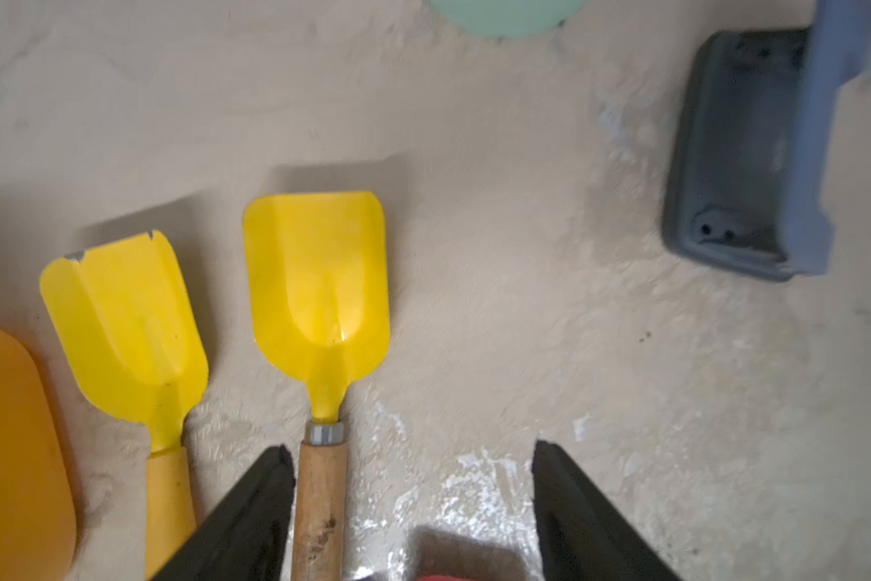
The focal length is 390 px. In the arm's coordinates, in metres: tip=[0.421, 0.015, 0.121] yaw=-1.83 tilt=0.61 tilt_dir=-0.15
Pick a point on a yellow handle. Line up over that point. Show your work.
Yellow handle: at (170, 516)
Where the gripper would land: (427, 386)
Offset right in the image ≈ -0.124 m
Offset up in the image ≈ -0.057 m
Image right, in the arm's axes = (cos(yaw), sin(yaw)) = (cos(-1.83), sin(-1.83)) = (-0.256, -0.967)
Image up, in the arm's axes = (-sin(yaw), cos(yaw)) = (0.967, -0.256)
Move = offset right × image right + offset up × image up = -0.124 × (-0.256, -0.967) + (-0.057) × (0.967, -0.256) = (-0.023, 0.135) m
Target = tip + move = (0.421, 0.015) + (-0.023, 0.135) = (0.398, 0.150) m
Length of the move = √((-0.023)² + 0.135²) = 0.137 m
Lined up before the move (within 0.02 m)? 0.137 ≥ 0.02, so no
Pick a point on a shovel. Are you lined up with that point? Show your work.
Shovel: at (112, 291)
Where the gripper would land: (427, 386)
Offset right in the image ≈ -0.162 m
Offset up in the image ≈ 0.044 m
Image right, in the arm's axes = (cos(yaw), sin(yaw)) = (cos(-1.83), sin(-1.83)) = (-0.256, -0.967)
Image up, in the arm's axes = (-sin(yaw), cos(yaw)) = (0.967, -0.256)
Move = offset right × image right + offset up × image up = -0.162 × (-0.256, -0.967) + 0.044 × (0.967, -0.256) = (0.084, 0.145) m
Target = tip + move = (0.421, 0.015) + (0.084, 0.145) = (0.505, 0.160) m
Length of the move = √(0.084² + 0.145²) = 0.168 m
Lined up (within 0.02 m)? 0.168 ≥ 0.02, so no
